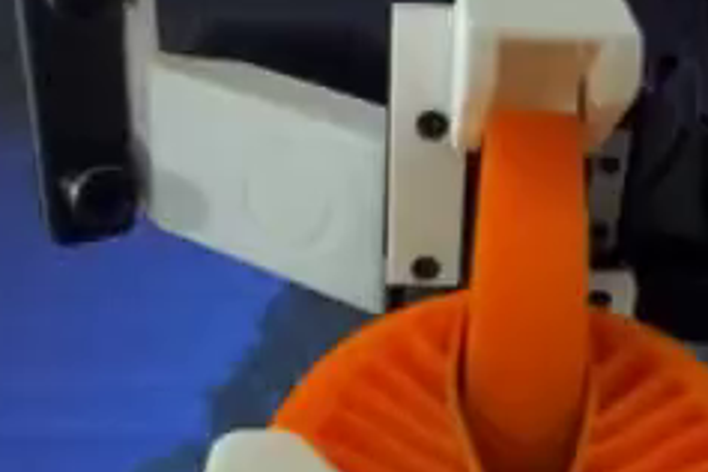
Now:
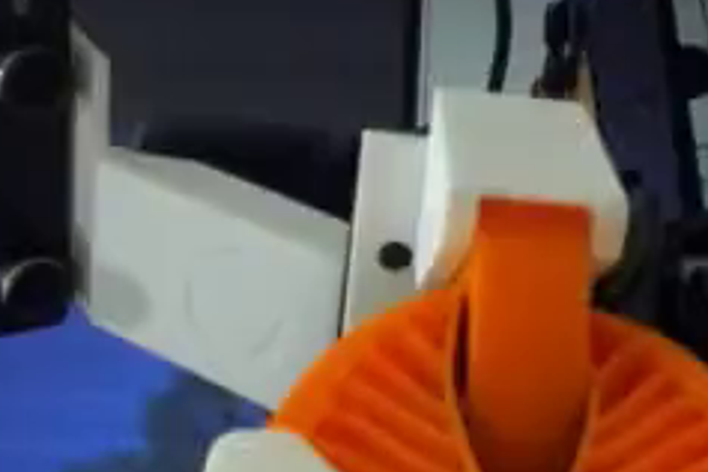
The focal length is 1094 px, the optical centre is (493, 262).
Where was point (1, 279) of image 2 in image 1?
[69, 187]
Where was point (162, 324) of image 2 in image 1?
[222, 222]
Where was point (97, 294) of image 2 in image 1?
[159, 199]
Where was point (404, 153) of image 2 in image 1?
[434, 23]
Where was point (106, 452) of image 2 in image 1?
[173, 426]
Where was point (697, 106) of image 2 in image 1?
out of view
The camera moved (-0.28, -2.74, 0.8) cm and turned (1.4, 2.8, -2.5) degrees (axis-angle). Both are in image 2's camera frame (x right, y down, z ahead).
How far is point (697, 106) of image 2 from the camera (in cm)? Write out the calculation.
In image 1: out of view, so can't triangulate
Depth by eye ≈ 99.1 cm
